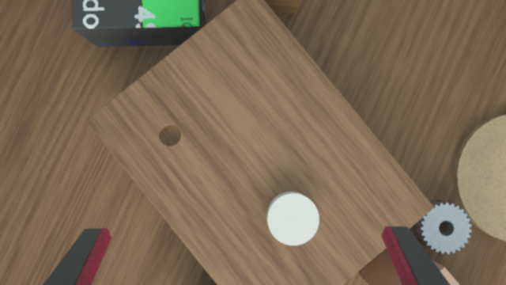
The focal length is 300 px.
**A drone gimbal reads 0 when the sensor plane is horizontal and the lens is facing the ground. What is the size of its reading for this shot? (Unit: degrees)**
2 deg

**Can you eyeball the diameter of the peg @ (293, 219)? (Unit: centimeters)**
3 cm

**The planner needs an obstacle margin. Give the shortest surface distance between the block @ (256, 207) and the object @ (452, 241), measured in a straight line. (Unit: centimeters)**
2 cm

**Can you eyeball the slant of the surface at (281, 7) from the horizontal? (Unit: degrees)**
90 deg

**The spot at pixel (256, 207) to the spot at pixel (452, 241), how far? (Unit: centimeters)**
14 cm

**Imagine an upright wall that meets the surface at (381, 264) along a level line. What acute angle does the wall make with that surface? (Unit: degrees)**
0 deg

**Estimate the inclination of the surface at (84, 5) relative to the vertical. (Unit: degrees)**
90 deg

